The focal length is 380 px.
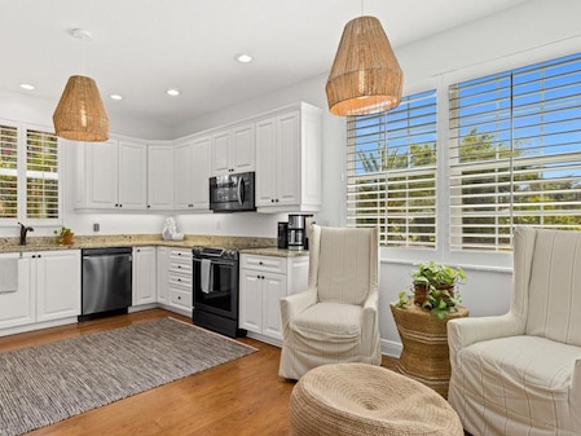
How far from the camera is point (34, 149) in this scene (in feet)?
14.4

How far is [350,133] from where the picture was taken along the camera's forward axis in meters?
3.84

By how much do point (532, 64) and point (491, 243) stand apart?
1.31m

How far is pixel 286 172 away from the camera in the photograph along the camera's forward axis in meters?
3.93

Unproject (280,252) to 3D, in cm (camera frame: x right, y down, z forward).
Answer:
(-11, 34, 368)

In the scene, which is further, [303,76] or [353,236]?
[303,76]

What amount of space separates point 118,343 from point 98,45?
2.78 m

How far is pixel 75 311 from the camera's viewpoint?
4257 mm

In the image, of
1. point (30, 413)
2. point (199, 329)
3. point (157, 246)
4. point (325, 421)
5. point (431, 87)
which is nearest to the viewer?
point (325, 421)

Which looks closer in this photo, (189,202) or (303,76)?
(303,76)

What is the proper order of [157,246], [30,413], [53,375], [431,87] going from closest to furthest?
1. [30,413]
2. [53,375]
3. [431,87]
4. [157,246]

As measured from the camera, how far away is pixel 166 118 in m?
5.66

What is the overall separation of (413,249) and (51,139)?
440cm

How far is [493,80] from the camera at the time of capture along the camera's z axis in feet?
10.00

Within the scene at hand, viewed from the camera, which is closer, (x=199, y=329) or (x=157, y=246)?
(x=199, y=329)

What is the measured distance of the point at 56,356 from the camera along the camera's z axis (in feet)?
10.4

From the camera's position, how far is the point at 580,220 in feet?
8.79

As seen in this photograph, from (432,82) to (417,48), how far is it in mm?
362

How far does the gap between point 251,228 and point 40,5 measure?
300cm

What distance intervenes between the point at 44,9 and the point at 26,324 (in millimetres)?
3142

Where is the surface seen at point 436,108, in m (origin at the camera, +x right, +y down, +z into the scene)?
(1.20, -0.91, 3.32)

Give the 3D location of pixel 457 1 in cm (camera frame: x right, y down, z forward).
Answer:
(117, -154, 287)

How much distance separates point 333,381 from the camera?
6.45 ft
